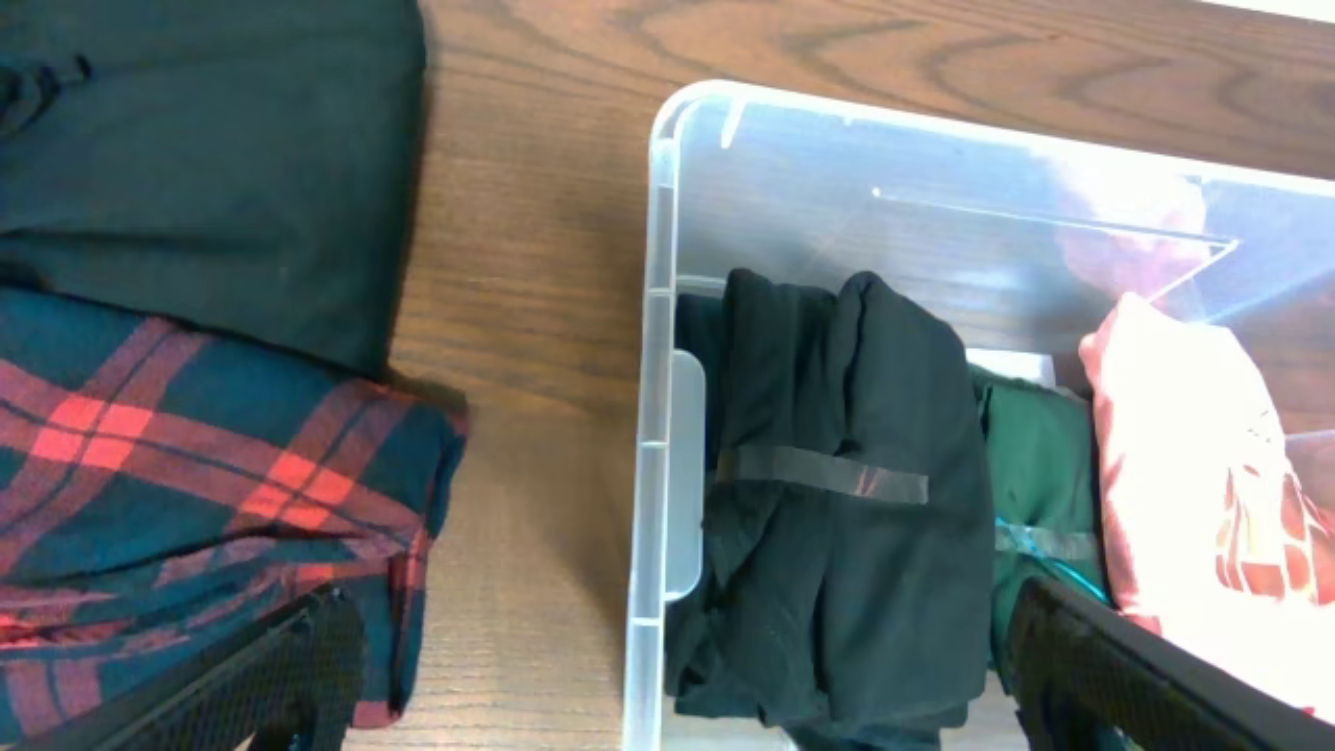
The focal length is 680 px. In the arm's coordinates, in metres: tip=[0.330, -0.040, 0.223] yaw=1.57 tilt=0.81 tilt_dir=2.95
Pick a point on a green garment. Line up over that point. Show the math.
Green garment: at (1035, 420)
Spot straight below the gripper: (569, 610)
Error right in the picture ≈ 0.203 m
Error up in the picture ≈ 0.083 m
Picture right, in the arm's axes = (cos(yaw), sin(yaw)) = (cos(1.57), sin(1.57)) = (0.001, 1.000)
Picture up, in the arm's axes = (-sin(yaw), cos(yaw)) = (-1.000, 0.001)
Move = error right × picture right + error up × picture up = 0.203 × (0.001, 1.000) + 0.083 × (-1.000, 0.001) = (-0.083, 0.203) m
Target = tip + move = (0.330, -0.040) + (-0.083, 0.203) = (0.247, 0.163) m
Distance to move = √((-0.083)² + 0.203²) = 0.219 m
Lined up before moving (within 0.02 m)? 0.219 ≥ 0.02, so no
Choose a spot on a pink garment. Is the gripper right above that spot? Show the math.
Pink garment: at (1217, 530)
Spot straight below the gripper: (569, 610)
Error right in the picture ≈ 0.283 m
Error up in the picture ≈ 0.034 m
Picture right, in the arm's axes = (cos(yaw), sin(yaw)) = (cos(1.57), sin(1.57)) = (0.001, 1.000)
Picture up, in the arm's axes = (-sin(yaw), cos(yaw)) = (-1.000, 0.001)
Move = error right × picture right + error up × picture up = 0.283 × (0.001, 1.000) + 0.034 × (-1.000, 0.001) = (-0.034, 0.283) m
Target = tip + move = (0.330, -0.040) + (-0.034, 0.283) = (0.296, 0.243) m
Distance to move = √((-0.034)² + 0.283²) = 0.285 m
Lined up (within 0.02 m)? 0.285 ≥ 0.02, so no
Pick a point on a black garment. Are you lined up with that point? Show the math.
Black garment: at (211, 117)
Spot straight below the gripper: (569, 610)
Error right in the picture ≈ -0.172 m
Error up in the picture ≈ 0.205 m
Picture right, in the arm's axes = (cos(yaw), sin(yaw)) = (cos(1.57), sin(1.57)) = (0.001, 1.000)
Picture up, in the arm's axes = (-sin(yaw), cos(yaw)) = (-1.000, 0.001)
Move = error right × picture right + error up × picture up = -0.172 × (0.001, 1.000) + 0.205 × (-1.000, 0.001) = (-0.205, -0.172) m
Target = tip + move = (0.330, -0.040) + (-0.205, -0.172) = (0.125, -0.212) m
Distance to move = √((-0.205)² + (-0.172)²) = 0.268 m
Lined up (within 0.02 m)? 0.268 ≥ 0.02, so no
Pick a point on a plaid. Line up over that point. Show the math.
Plaid: at (224, 476)
Spot straight below the gripper: (569, 610)
Error right in the picture ≈ -0.136 m
Error up in the picture ≈ 0.047 m
Picture right, in the arm's axes = (cos(yaw), sin(yaw)) = (cos(1.57), sin(1.57)) = (0.001, 1.000)
Picture up, in the arm's axes = (-sin(yaw), cos(yaw)) = (-1.000, 0.001)
Move = error right × picture right + error up × picture up = -0.136 × (0.001, 1.000) + 0.047 × (-1.000, 0.001) = (-0.047, -0.136) m
Target = tip + move = (0.330, -0.040) + (-0.047, -0.136) = (0.283, -0.176) m
Distance to move = √((-0.047)² + (-0.136)²) = 0.144 m
Lined up before moving (within 0.02 m)? 0.144 ≥ 0.02, so no
